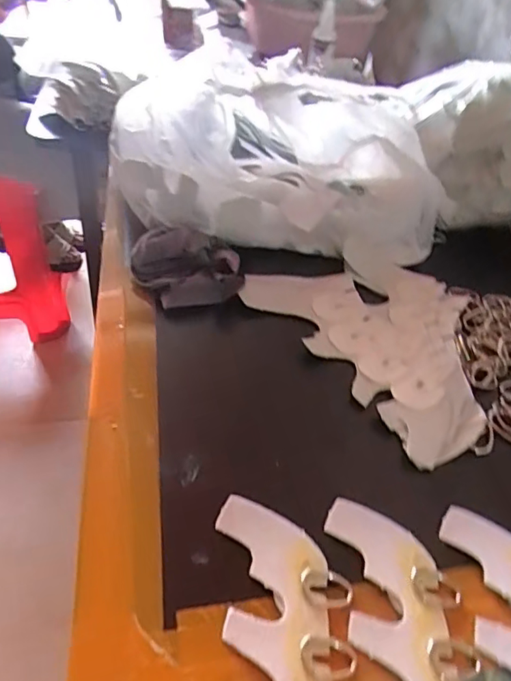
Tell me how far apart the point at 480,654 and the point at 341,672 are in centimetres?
7.4

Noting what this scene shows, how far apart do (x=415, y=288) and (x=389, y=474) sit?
197 mm

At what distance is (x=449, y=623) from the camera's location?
283mm

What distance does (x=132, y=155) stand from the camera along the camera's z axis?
1.660ft

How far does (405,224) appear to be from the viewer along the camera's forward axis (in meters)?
0.532

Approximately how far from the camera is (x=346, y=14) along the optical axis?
954 mm

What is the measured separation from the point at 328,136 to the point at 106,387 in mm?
361

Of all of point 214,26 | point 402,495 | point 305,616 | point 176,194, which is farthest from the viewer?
point 214,26

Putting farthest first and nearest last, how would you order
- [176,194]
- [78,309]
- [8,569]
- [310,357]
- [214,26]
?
[78,309] > [214,26] > [8,569] > [176,194] > [310,357]

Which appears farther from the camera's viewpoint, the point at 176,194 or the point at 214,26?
the point at 214,26

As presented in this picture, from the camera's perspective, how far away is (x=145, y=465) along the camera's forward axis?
1.118ft

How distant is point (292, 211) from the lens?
50.3cm

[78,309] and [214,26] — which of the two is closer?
[214,26]

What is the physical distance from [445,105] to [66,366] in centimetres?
107.8

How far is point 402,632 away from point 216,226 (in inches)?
14.52

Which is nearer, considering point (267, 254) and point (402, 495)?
point (402, 495)

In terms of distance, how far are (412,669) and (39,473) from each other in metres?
1.067

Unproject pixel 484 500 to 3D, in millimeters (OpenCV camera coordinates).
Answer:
(151, 106, 356)

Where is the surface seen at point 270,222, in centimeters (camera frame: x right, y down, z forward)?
(1.4, -11.1, 50.5)

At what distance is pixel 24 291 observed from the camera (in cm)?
132.1

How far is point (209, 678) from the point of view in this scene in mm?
256

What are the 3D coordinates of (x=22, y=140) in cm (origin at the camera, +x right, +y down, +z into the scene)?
(-47.0, -40.5, 108.4)

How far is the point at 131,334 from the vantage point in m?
0.413
